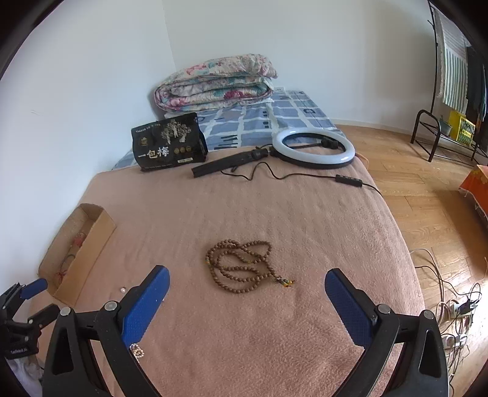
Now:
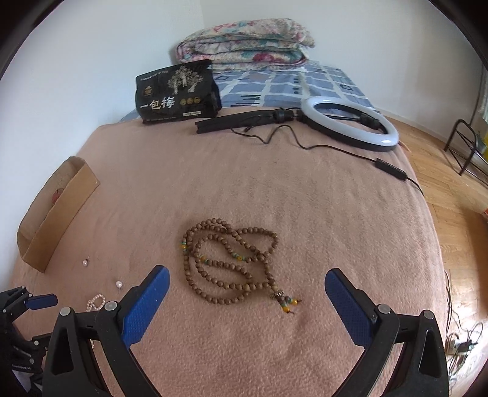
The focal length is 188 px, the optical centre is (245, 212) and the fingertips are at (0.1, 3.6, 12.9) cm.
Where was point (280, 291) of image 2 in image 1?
[279, 276]
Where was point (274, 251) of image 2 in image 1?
[270, 253]
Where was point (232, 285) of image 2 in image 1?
[248, 279]
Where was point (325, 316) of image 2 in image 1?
[312, 287]
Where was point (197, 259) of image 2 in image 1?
[221, 267]
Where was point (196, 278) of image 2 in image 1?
[222, 280]
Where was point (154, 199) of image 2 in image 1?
[175, 233]
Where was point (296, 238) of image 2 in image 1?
[283, 243]
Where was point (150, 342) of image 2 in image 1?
[196, 333]
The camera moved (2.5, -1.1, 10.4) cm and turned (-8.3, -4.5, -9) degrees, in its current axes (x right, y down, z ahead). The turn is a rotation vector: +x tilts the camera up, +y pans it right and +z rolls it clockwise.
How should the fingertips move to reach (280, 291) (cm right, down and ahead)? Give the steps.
In image 1: (279, 276)
Lens distortion: small
Without the rotation = (279, 276) rotated by (8.3, 4.5, 9) degrees = (285, 253)
Disparity in y = 253 - 291 = -38 px
Pixels from centre = 253 - 212 = 41 px
Depth = (focal length * move down - pixels from centre * move ahead) / disparity = (188 * (-1.1) - 41 * 10.4) / (-38) = (-206.8 - 426.4) / (-38) = -633.2 / (-38) = 16.7 cm
Right of the camera ≈ 3.4 cm
Down from the camera ≈ 7.6 cm
Offset = (right, down, depth) - fingertips = (3.4, 7.6, 16.7) - (0.1, 3.6, 12.9) = (3.3, 4.0, 3.8) cm
If I closed now, would that point be between the fingertips? no
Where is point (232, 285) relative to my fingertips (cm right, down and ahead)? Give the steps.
In image 1: (248, 279)
Lens distortion: small
Without the rotation = (248, 279) rotated by (8.3, 4.5, 9) degrees = (254, 251)
Disparity in y = 251 - 285 = -34 px
Pixels from centre = 251 - 212 = 39 px
Depth = (focal length * move down - pixels from centre * move ahead) / disparity = (188 * (-1.1) - 39 * 10.4) / (-34) = (-206.8 - 405.6) / (-34) = -612.4 / (-34) = 18.0 cm
Right of the camera ≈ -1.3 cm
Down from the camera ≈ 7.5 cm
Offset = (right, down, depth) - fingertips = (-1.3, 7.5, 18.0) - (0.1, 3.6, 12.9) = (-1.4, 3.9, 5.1) cm
If I closed now, would that point be between the fingertips? no
